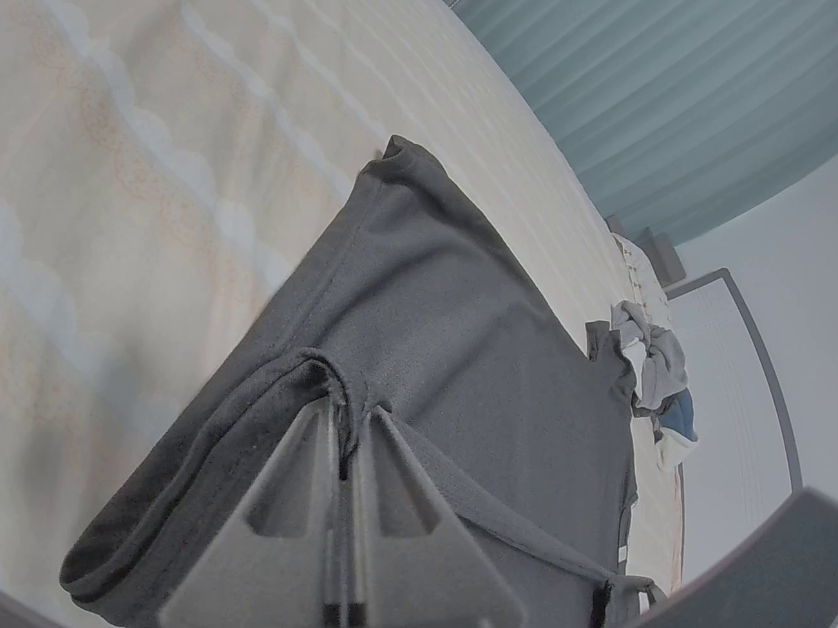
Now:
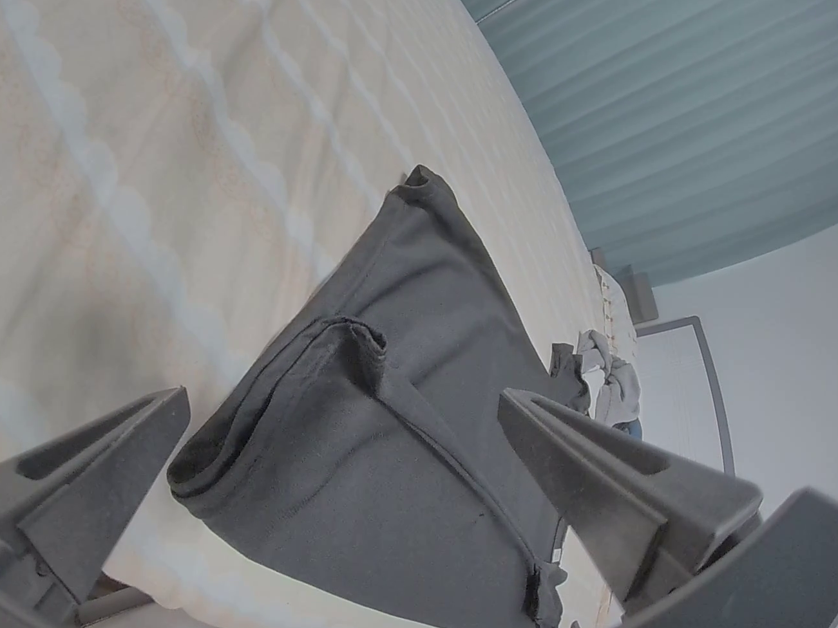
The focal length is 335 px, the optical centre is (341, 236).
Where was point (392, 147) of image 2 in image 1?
[359, 122]
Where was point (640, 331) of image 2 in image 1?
[670, 294]
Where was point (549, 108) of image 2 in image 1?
[538, 80]
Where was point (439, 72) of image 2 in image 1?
[411, 47]
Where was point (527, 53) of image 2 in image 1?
[505, 28]
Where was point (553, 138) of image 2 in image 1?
[548, 109]
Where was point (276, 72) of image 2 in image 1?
[199, 52]
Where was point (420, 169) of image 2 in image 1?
[394, 140]
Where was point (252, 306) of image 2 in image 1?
[170, 333]
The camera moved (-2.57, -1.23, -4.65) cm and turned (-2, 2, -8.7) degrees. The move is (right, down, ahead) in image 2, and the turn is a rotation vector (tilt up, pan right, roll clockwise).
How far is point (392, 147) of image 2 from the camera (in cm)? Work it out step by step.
Match in image 1: (359, 122)
Lens distortion: small
Without the rotation = (359, 122) rotated by (2, -2, 8.7) degrees = (366, 112)
Parallax in y = 112 - 147 = -35 px
Pixels from centre = 112 - 236 = -124 px
Depth = (focal length * move down - pixels from centre * move ahead) / parallax = (335 * (-1.23) - (-124) * (-4.65)) / (-35) = (-412.05 - 576.6) / (-35) = -988.65 / (-35) = 28.2 cm
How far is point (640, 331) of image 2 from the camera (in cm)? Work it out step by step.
Match in image 1: (670, 294)
Lens distortion: too large to triangulate
Estimated depth ≈ 131.8 cm
